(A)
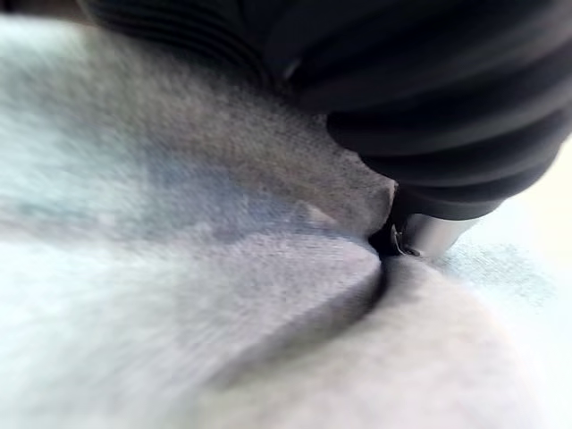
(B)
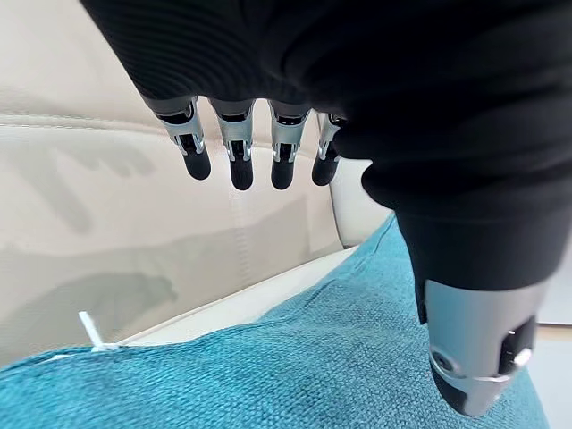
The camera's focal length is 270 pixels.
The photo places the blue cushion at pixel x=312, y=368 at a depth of 109 mm.
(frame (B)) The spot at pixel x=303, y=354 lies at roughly 114 mm from the camera.
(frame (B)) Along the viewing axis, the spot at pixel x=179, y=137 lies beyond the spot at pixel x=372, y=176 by 74 mm.
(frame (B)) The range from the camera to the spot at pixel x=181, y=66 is 67 mm.
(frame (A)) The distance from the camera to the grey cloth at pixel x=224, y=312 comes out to 90 mm.
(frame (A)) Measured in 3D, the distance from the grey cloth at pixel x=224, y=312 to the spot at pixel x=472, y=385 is 70 mm.
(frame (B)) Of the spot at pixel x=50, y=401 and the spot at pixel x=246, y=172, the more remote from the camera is the spot at pixel x=246, y=172.
